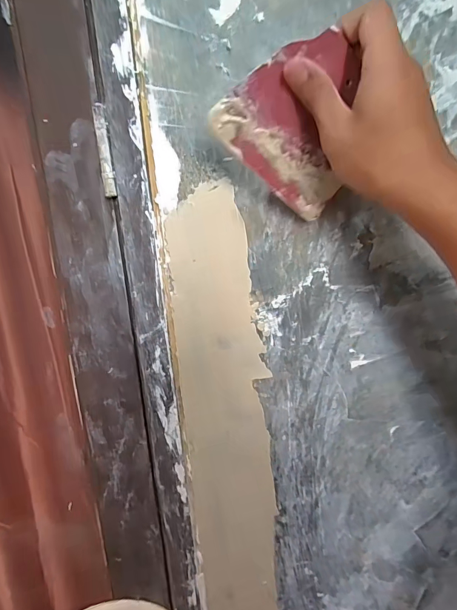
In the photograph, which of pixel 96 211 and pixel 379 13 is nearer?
pixel 379 13

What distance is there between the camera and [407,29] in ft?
1.012

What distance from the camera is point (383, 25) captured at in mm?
227

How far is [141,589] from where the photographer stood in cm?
43.8

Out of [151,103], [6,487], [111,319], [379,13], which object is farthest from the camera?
[6,487]

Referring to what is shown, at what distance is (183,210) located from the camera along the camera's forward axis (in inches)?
13.73

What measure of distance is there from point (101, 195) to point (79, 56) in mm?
125

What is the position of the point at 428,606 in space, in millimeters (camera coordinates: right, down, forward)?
(224, 339, 410)

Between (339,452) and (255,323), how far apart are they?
0.165 m

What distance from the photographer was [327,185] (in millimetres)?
310

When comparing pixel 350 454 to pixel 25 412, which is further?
pixel 25 412

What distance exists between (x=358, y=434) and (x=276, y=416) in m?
0.086

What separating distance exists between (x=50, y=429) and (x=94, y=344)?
0.456 meters

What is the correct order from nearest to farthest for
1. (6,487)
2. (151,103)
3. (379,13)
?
(379,13) < (151,103) < (6,487)

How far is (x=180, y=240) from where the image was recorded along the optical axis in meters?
0.354

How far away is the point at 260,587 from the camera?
0.417 m

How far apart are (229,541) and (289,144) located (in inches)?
16.41

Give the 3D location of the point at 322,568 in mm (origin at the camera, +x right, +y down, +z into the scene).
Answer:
(105, 295, 408)

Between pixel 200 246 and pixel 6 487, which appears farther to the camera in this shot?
pixel 6 487

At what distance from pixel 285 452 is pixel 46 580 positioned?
2.255 ft

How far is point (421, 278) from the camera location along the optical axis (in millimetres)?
344

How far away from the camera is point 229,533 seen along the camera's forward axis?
41.2 cm

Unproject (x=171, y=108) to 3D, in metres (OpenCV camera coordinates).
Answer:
(-0.052, -0.178, 0.332)
